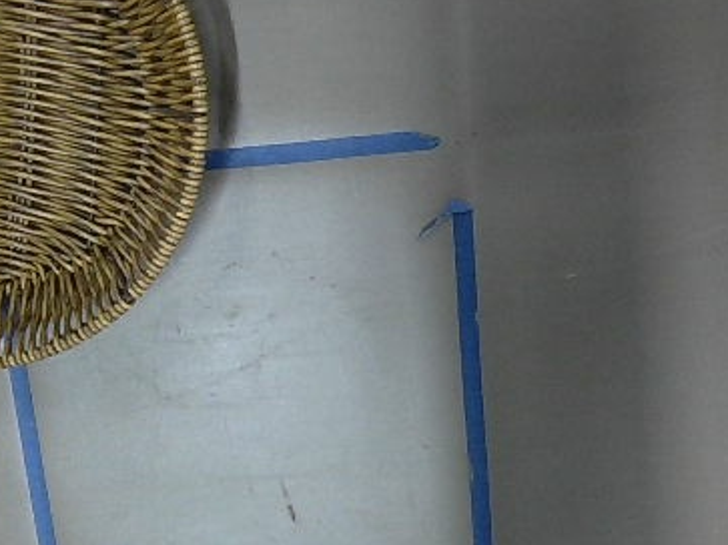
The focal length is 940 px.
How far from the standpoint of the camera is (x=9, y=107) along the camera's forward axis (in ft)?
1.444

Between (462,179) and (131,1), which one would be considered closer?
(131,1)

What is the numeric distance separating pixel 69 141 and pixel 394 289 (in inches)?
6.77

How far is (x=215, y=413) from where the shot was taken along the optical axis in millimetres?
480

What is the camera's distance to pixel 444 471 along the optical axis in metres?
0.483

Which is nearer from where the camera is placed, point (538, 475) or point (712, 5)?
point (712, 5)

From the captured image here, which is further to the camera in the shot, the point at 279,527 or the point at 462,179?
the point at 279,527

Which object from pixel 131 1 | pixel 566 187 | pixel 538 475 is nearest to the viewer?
pixel 131 1

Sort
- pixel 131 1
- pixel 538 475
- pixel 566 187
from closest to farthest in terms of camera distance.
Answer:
pixel 131 1
pixel 566 187
pixel 538 475

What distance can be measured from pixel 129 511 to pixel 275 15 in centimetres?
26.7

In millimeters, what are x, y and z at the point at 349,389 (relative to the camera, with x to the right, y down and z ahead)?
(-7, 60, 475)

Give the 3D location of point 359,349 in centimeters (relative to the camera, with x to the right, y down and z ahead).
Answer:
(-0.2, 3.9, 47.0)

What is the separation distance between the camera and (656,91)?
0.438 m

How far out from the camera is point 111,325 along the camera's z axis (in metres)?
0.471

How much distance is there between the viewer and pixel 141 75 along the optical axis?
43.4 cm

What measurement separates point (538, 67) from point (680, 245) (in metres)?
0.110

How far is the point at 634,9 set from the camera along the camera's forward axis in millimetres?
430

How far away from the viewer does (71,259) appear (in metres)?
0.455

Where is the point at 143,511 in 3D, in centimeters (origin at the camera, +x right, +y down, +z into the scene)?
(-11.7, 12.7, 49.4)

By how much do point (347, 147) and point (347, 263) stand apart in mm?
57

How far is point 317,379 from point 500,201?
128 mm

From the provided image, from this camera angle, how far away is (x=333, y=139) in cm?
44.8

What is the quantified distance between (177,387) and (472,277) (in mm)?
160
